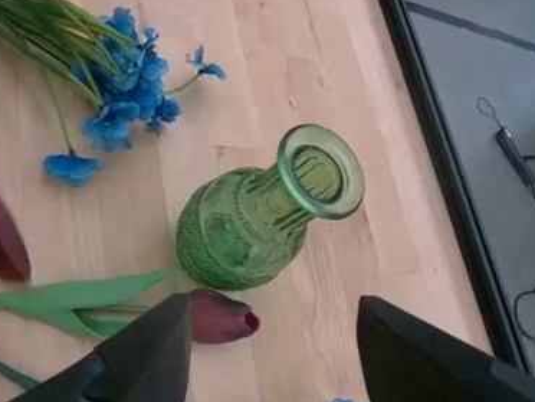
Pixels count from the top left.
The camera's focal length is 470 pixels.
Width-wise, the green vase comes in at 0.059 meters.
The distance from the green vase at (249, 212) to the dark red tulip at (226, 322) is 0.071 meters.
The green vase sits 0.256 meters from the camera.
